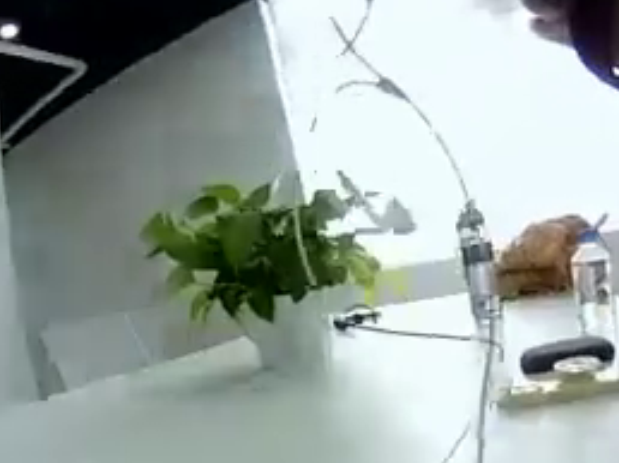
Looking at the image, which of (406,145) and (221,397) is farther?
(406,145)

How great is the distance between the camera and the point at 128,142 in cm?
307.0

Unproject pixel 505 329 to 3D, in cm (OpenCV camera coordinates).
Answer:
(34.8, 15.9, 83.5)

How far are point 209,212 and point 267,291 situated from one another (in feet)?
0.70

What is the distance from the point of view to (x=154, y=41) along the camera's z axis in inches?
117.26

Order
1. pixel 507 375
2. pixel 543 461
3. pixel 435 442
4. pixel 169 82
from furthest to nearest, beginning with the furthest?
pixel 169 82
pixel 507 375
pixel 435 442
pixel 543 461

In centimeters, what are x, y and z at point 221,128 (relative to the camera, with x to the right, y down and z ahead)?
(-47.5, -58.7, 279.4)

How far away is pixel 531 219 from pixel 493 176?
0.845 ft

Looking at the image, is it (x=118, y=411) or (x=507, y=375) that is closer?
(x=507, y=375)

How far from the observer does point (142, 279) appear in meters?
3.00

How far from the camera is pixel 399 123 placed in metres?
2.40

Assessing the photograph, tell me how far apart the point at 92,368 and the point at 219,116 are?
5.897 ft

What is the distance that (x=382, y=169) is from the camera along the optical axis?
8.008 ft

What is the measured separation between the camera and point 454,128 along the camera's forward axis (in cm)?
228.6

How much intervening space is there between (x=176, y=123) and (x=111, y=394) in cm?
233.3

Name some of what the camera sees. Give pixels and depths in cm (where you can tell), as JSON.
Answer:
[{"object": "potted plant", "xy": [262, 262], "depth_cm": 85.0}, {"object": "bright window", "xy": [514, 94]}]

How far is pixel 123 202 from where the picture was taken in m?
3.08

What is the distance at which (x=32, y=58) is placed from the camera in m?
2.72
